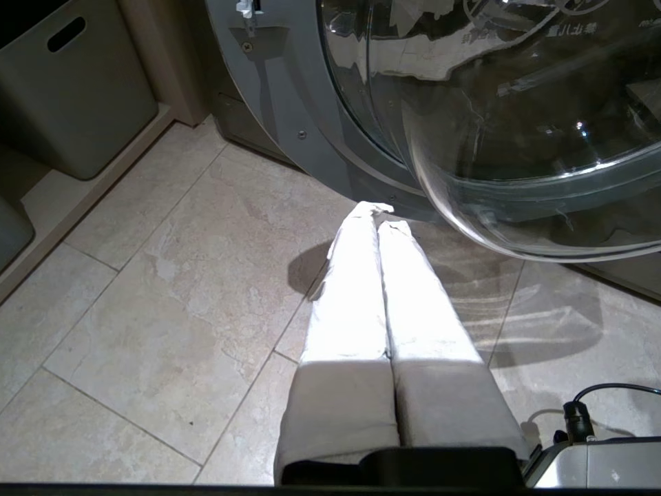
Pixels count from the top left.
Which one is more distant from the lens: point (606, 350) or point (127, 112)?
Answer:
point (127, 112)
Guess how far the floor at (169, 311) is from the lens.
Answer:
0.845 metres
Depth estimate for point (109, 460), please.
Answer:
0.716 metres
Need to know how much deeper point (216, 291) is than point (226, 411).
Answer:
0.113 metres
